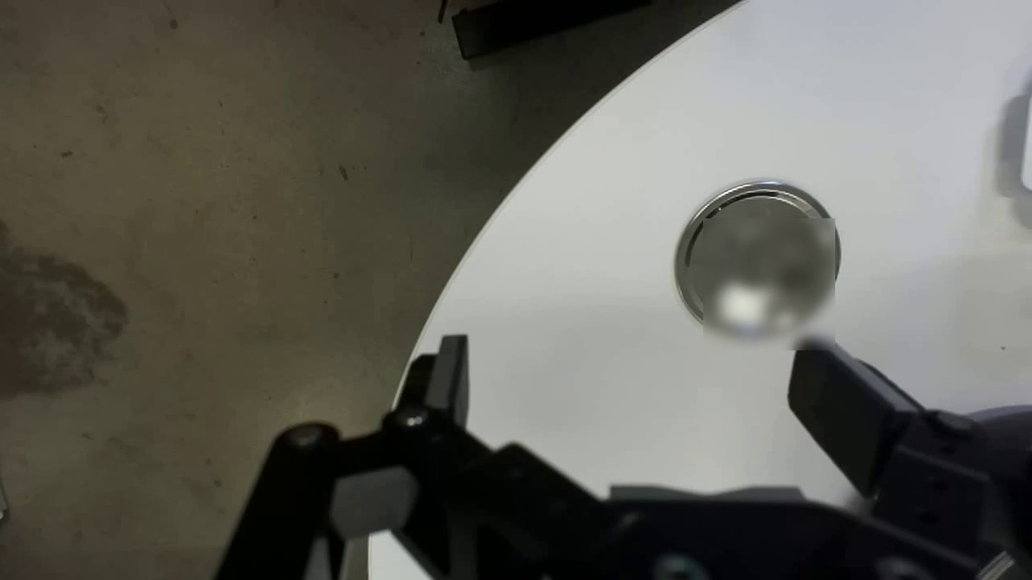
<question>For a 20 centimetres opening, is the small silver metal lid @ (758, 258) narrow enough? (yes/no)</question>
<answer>Yes</answer>
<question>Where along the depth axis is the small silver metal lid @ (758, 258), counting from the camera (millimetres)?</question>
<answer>Approximately 379 millimetres.</answer>
